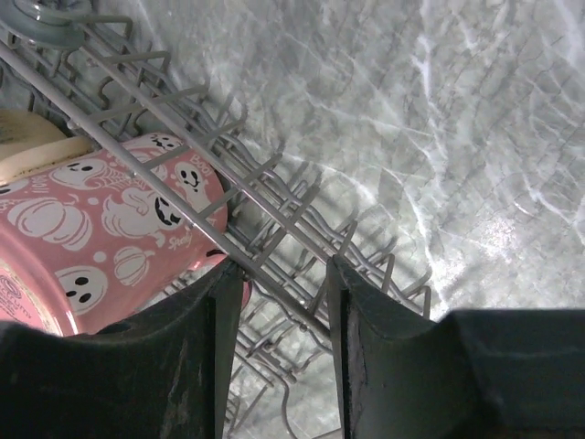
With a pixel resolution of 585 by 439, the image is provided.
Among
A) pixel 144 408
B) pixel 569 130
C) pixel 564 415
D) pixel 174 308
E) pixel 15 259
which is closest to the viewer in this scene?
pixel 564 415

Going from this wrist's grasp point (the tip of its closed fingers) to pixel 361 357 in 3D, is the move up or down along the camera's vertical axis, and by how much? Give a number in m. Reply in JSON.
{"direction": "down", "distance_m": 0.018}

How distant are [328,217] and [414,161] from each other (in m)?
0.062

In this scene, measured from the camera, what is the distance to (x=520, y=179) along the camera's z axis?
0.561 feet

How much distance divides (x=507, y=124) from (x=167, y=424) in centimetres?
17.3

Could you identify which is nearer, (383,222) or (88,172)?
(88,172)

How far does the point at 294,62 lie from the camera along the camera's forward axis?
0.185 metres

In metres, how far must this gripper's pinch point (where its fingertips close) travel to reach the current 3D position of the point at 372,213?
0.077

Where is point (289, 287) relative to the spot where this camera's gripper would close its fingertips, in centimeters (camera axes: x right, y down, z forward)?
(-0.4, 3.4, 11.2)

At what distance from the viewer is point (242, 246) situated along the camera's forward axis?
0.851 feet

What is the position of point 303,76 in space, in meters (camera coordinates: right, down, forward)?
(0.002, -0.073, 0.186)

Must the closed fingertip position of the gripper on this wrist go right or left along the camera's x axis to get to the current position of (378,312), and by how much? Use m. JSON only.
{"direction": "right", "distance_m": 0.022}

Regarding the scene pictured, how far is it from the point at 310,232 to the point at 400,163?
7.2 cm

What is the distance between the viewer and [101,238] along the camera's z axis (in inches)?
5.92

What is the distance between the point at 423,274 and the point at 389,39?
0.131 m

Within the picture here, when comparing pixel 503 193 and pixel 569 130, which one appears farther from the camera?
pixel 503 193

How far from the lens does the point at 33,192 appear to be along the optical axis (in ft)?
0.482

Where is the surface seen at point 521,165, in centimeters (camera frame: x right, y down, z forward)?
(10.5, -2.4, 16.8)

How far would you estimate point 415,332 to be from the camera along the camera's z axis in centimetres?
6.8

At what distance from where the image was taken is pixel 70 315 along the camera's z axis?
0.449 ft

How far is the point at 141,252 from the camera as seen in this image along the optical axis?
163 millimetres

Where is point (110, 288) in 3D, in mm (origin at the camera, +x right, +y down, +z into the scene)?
(-79, 30, 150)

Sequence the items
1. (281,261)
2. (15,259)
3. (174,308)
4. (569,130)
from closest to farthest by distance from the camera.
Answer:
(174,308) → (15,259) → (569,130) → (281,261)

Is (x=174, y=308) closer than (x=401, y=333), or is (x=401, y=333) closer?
(x=401, y=333)

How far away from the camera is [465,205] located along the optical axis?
0.187 meters

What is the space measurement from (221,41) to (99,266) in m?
0.131

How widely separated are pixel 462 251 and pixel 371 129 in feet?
0.277
